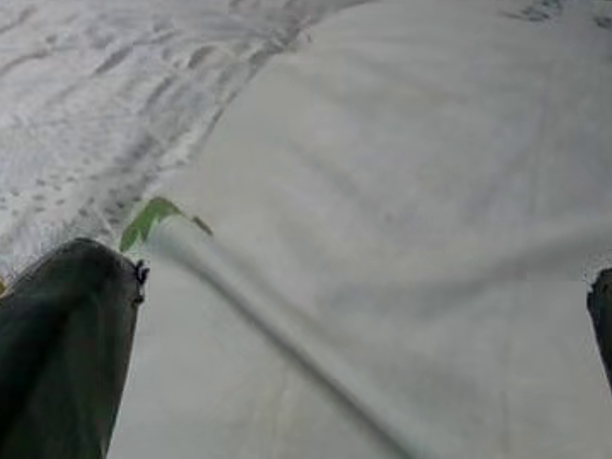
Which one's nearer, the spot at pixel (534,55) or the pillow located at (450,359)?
The pillow located at (450,359).
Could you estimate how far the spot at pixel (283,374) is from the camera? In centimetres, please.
19.6 cm.
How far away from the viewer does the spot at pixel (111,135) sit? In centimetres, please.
62.1 cm.
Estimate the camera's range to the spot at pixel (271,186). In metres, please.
0.269 m.
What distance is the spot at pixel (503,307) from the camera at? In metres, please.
0.194 m.
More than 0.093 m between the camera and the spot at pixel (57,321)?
No.
